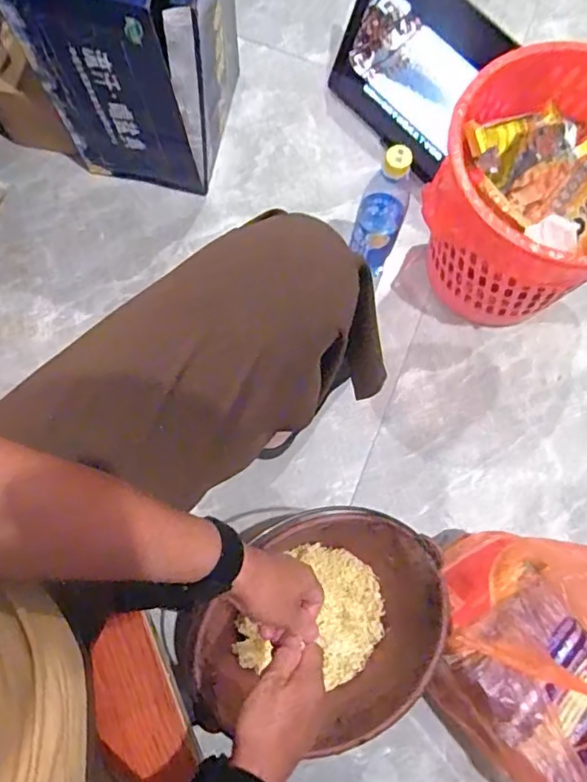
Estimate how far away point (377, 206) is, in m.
0.733
